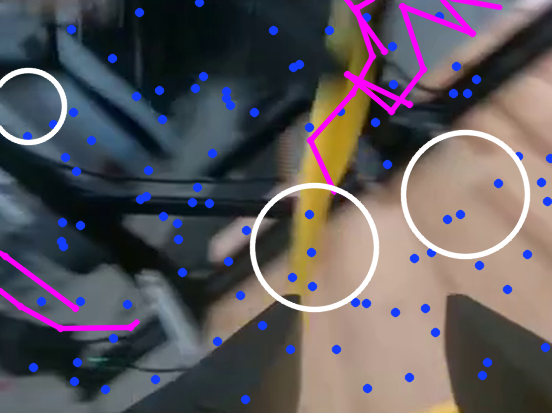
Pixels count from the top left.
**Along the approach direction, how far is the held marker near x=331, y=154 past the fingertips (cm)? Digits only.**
6.4

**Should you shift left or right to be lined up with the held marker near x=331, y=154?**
left

